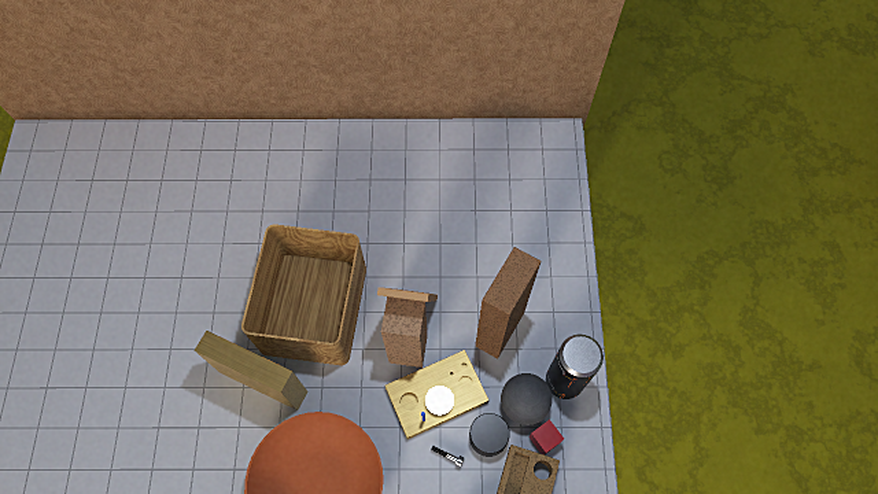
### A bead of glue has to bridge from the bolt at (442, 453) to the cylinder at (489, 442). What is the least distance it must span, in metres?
0.017

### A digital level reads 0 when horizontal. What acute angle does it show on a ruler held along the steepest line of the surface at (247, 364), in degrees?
0

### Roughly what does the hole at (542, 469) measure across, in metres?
0.024

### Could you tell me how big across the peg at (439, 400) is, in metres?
0.038

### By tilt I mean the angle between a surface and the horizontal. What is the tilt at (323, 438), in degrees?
30

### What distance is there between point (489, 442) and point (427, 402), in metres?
0.096

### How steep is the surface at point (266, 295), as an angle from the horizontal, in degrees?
89

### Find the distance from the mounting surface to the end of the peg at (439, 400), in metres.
0.010

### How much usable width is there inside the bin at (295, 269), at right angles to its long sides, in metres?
0.122

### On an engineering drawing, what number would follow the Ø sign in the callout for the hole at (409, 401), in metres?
0.024

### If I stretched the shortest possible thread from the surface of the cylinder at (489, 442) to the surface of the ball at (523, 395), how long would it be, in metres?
0.006

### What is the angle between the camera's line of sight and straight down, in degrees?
24

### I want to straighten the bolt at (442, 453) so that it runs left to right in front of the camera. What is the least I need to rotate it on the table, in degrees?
27

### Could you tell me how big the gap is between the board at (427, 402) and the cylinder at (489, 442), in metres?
0.015

